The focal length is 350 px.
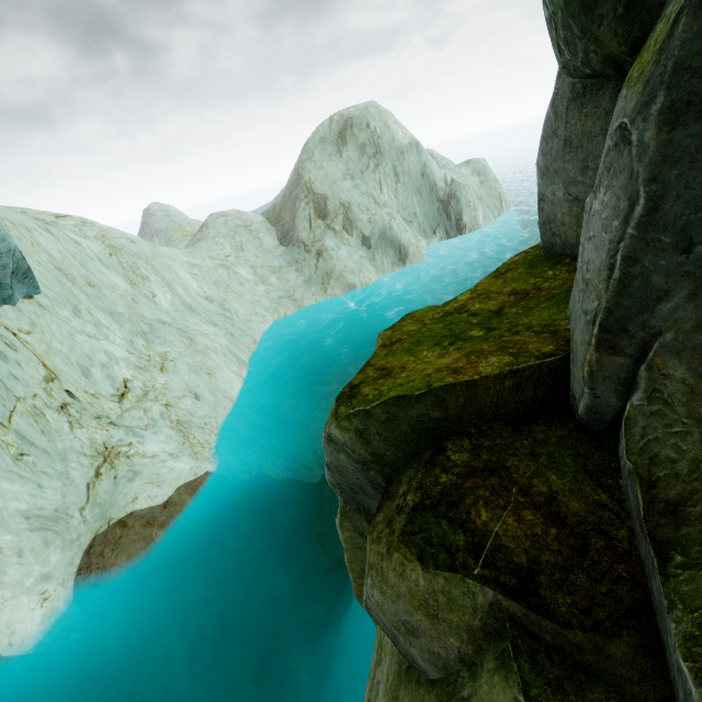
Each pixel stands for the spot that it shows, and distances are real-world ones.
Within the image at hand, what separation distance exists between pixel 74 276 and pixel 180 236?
134ft

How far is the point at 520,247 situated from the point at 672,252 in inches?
1715

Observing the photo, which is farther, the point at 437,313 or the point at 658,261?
the point at 437,313

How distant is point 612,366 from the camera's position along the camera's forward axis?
121 inches

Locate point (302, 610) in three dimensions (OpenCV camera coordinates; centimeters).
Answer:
(-165, 875, 1184)

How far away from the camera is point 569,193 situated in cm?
585

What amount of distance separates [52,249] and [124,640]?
14.3m

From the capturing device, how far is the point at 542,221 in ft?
22.0

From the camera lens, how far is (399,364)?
17.3ft

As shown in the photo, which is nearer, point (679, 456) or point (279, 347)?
point (679, 456)

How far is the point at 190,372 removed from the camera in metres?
16.5

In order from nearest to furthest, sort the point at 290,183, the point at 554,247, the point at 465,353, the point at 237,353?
the point at 465,353 < the point at 554,247 < the point at 237,353 < the point at 290,183

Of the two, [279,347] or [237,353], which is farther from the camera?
[279,347]

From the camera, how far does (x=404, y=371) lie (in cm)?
498

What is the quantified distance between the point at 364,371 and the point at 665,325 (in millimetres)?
3680

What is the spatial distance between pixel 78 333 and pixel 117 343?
1.44 m

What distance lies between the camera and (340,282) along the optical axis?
1109 inches

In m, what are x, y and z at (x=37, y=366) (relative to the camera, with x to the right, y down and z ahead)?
(-10.76, 0.55, 12.06)

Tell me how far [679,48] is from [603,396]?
99.6 inches

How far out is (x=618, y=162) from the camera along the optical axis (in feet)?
8.90

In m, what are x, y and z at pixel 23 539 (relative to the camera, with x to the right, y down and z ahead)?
(-9.99, 5.74, 10.71)

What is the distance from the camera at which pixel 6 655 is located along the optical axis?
9289 mm

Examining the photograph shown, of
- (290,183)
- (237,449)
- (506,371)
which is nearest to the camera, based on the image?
(506,371)
